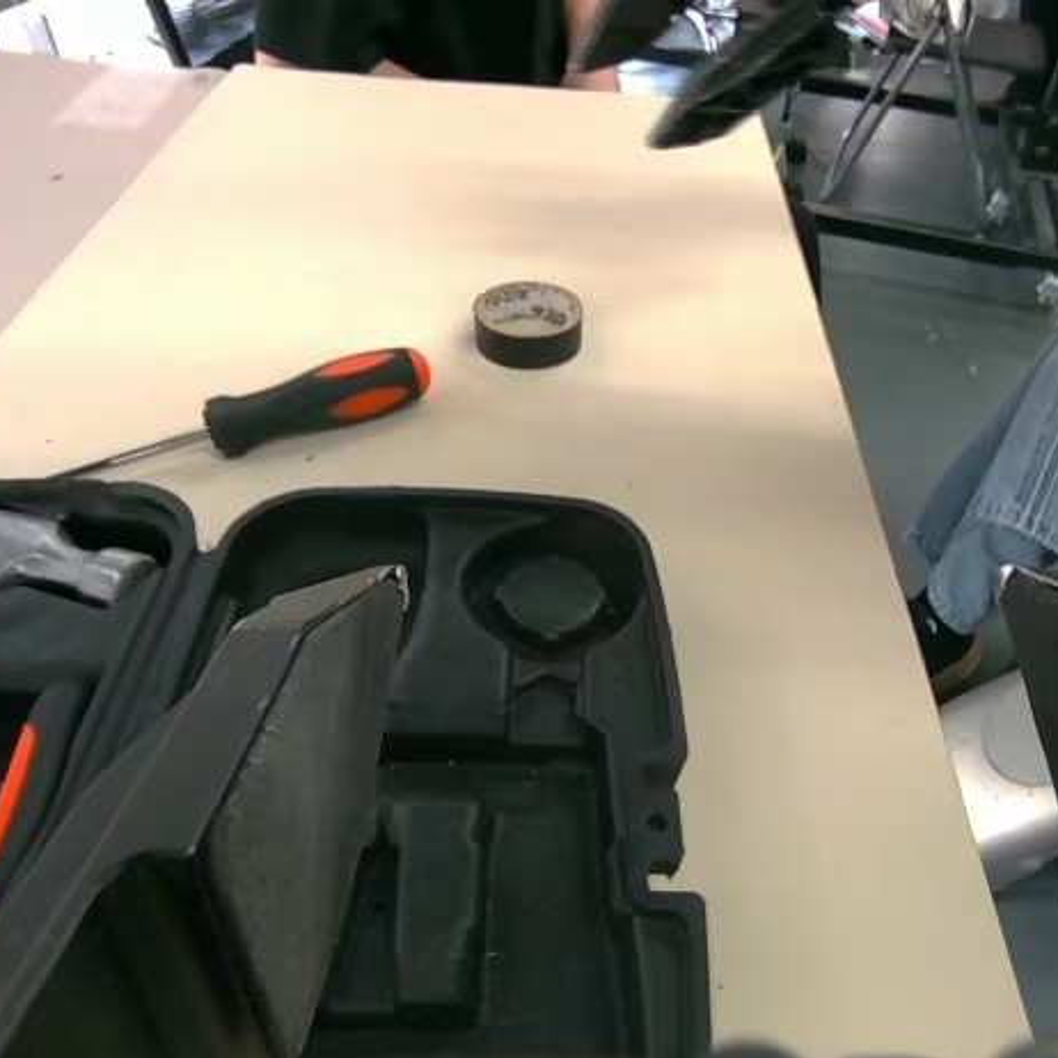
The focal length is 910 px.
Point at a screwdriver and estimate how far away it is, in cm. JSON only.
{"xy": [349, 390], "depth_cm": 36.8}
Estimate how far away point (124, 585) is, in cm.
27.4
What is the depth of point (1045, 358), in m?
0.916
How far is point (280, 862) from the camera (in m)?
0.068
